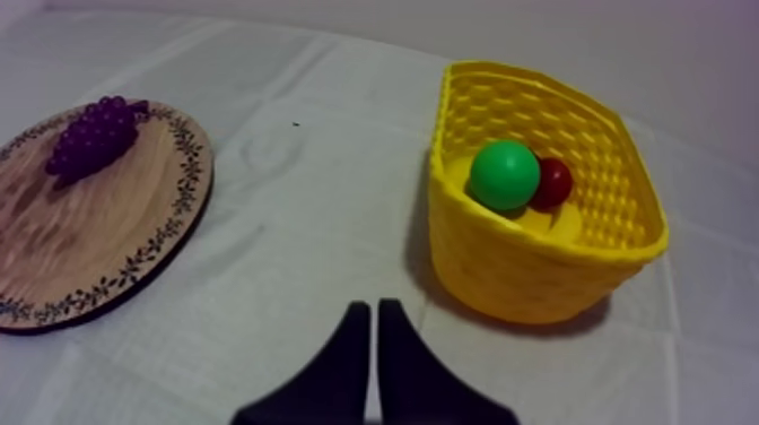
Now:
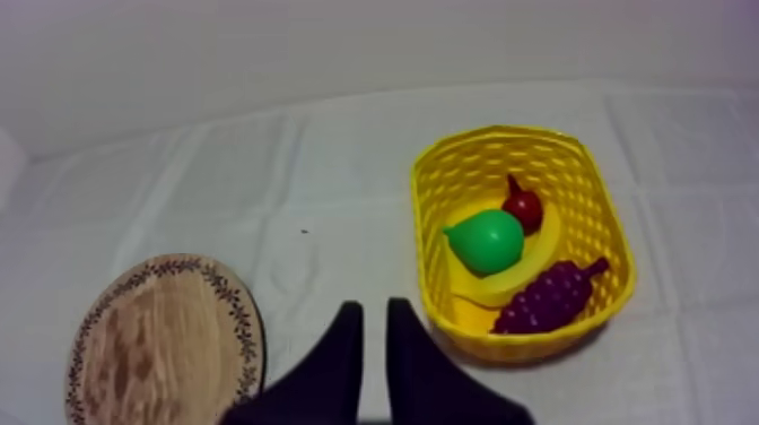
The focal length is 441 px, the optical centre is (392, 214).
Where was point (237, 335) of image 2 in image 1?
[179, 186]
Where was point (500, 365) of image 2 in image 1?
[480, 318]
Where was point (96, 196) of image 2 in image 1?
[95, 42]
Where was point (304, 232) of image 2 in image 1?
[295, 125]
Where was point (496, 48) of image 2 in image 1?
[543, 49]
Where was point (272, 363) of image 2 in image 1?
[206, 226]
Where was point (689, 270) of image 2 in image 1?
[692, 299]
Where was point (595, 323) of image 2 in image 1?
[625, 258]
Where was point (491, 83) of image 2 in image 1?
hidden
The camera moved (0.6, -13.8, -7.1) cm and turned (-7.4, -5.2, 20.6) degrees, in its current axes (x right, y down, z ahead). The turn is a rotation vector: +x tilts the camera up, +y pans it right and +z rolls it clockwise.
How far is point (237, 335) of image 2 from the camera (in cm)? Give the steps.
Same point in image 1: (179, 186)
Lens distortion: too large to triangulate
Depth ≈ 43.7 cm
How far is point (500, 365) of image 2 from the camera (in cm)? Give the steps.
Same point in image 1: (480, 318)
Lens distortion: too large to triangulate
Depth ≈ 38.6 cm
